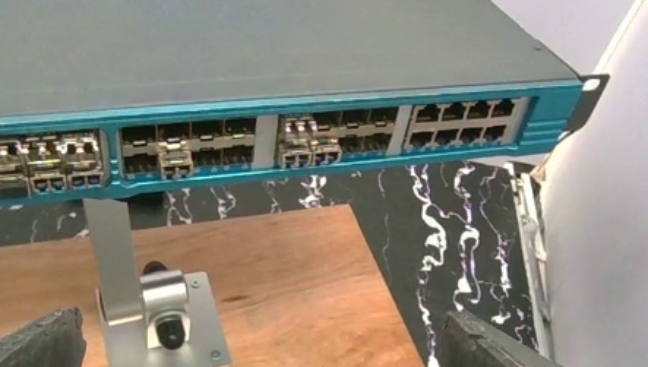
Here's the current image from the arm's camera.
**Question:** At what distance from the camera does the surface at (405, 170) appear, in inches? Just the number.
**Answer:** 29.8

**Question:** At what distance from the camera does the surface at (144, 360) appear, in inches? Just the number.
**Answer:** 19.9

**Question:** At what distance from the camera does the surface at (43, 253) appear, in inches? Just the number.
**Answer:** 22.1

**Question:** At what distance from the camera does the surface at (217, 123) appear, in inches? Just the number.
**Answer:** 10.8

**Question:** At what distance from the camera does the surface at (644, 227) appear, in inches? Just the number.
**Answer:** 22.0

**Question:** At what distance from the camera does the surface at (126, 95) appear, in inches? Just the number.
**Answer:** 10.3

